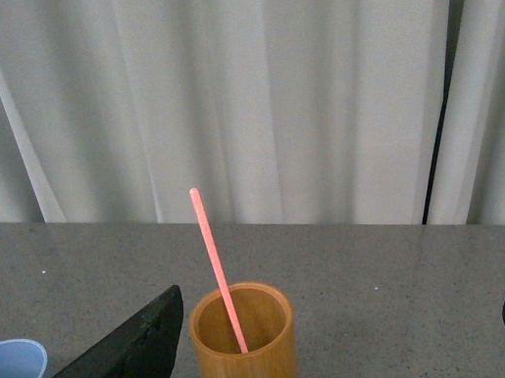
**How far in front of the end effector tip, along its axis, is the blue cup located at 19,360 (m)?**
0.128

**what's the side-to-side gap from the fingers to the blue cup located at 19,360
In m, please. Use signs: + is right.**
-0.233

